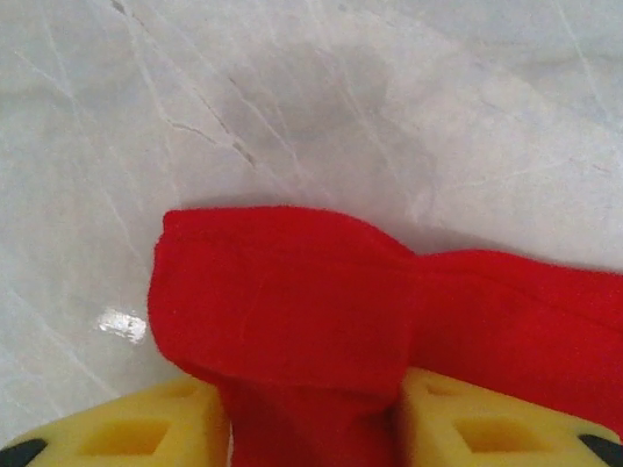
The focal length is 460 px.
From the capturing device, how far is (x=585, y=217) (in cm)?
8.7

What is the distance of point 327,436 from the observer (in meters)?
0.079

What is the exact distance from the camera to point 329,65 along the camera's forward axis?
0.078m

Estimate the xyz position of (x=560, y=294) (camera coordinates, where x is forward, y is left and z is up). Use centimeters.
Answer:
(8.7, -4.7, -1.2)

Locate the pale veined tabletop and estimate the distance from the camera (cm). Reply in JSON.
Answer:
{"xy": [407, 77], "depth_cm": 7.9}

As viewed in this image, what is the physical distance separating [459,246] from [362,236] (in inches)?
0.82

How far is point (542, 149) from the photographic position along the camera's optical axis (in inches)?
3.27

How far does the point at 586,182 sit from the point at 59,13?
0.323 feet

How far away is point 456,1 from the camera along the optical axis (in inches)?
2.99

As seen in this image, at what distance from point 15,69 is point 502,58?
0.085 meters

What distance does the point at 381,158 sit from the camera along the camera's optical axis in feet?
0.271

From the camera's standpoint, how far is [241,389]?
0.258ft

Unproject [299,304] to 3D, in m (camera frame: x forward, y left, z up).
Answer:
(0.077, 0.002, -0.012)

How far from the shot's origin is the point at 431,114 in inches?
3.18

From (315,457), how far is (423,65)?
0.070m
